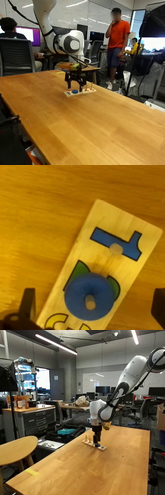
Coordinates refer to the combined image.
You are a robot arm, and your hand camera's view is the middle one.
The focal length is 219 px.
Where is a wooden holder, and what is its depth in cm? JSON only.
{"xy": [103, 261], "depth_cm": 17.5}
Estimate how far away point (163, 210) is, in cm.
16.3
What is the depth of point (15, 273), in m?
0.185
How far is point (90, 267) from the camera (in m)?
0.176
